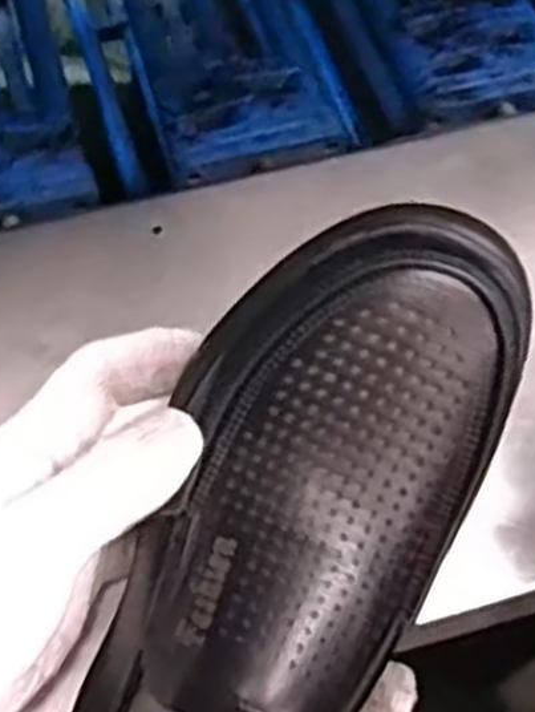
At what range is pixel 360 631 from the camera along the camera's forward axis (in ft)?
1.012

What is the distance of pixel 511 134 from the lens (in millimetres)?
540

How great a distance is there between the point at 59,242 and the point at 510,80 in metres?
0.272

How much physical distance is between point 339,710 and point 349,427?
3.18 inches

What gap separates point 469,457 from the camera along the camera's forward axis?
31.2 centimetres

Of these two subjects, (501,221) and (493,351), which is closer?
(493,351)

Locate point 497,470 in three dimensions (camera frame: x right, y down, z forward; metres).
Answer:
(0.100, 0.050, 0.473)

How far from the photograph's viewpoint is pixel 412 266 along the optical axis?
304mm

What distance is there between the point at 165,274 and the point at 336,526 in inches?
8.57

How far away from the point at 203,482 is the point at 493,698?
364mm

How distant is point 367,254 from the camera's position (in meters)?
0.315

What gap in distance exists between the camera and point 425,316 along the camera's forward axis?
0.306 m

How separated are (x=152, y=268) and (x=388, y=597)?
234mm

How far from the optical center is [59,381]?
35.8 centimetres

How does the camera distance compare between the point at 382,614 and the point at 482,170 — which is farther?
the point at 482,170

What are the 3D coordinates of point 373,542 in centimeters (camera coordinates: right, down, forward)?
(3.0, 5.4, 31.1)

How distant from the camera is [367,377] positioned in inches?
12.19

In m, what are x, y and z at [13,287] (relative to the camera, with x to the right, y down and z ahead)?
(-0.119, -0.032, 0.487)

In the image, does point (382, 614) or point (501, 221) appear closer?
point (382, 614)

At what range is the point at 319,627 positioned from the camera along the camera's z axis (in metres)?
0.303

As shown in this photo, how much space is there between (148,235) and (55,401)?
0.171m
